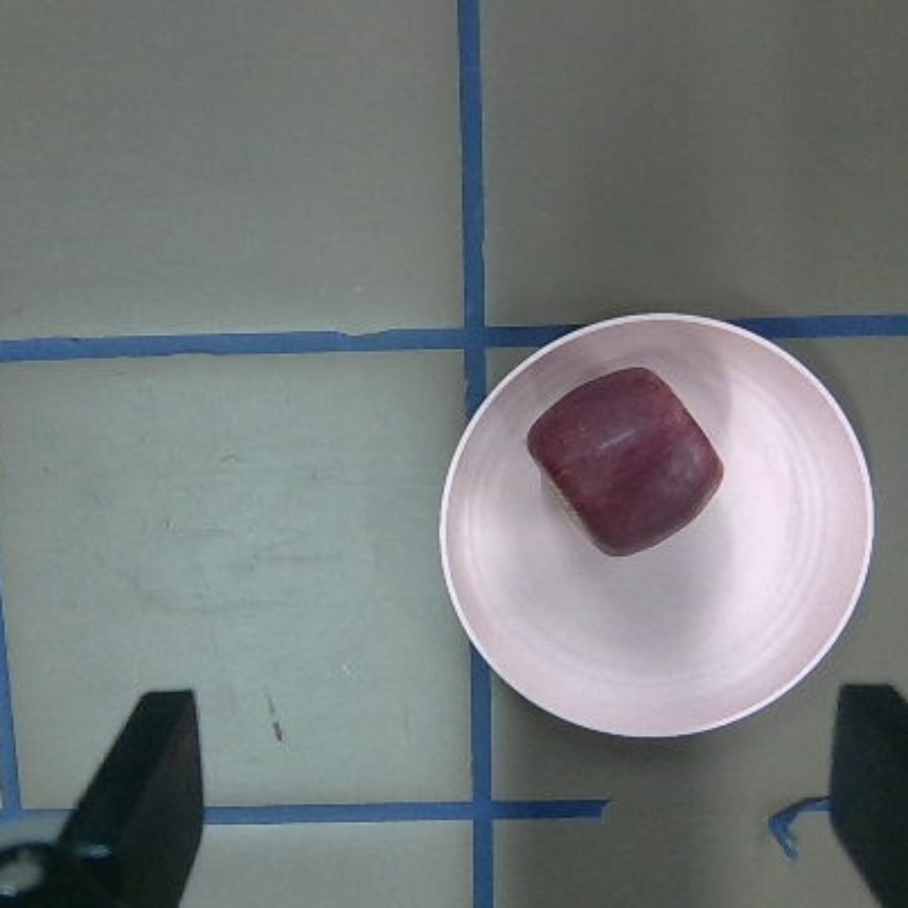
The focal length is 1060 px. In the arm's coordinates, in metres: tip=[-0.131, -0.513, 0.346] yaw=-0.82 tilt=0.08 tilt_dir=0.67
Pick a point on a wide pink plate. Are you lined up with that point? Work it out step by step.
Wide pink plate: pixel (672, 638)
Going straight down, the gripper lands at: (475, 454)
Error right in the picture ≈ 0.094 m
Error up in the picture ≈ -0.093 m
Picture right, in the arm's axes = (cos(yaw), sin(yaw)) = (cos(-0.82), sin(-0.82)) = (0.682, -0.731)
Picture up, in the arm's axes = (-sin(yaw), cos(yaw)) = (0.731, 0.682)
Move = error right × picture right + error up × picture up = 0.094 × (0.682, -0.731) + (-0.093) × (0.731, 0.682) = (-0.004, -0.132) m
Target = tip + move = (-0.131, -0.513) + (-0.004, -0.132) = (-0.135, -0.645) m
Length of the move = √((-0.004)² + (-0.132)²) = 0.132 m
Lined up (within 0.02 m)? 0.132 ≥ 0.02, so no
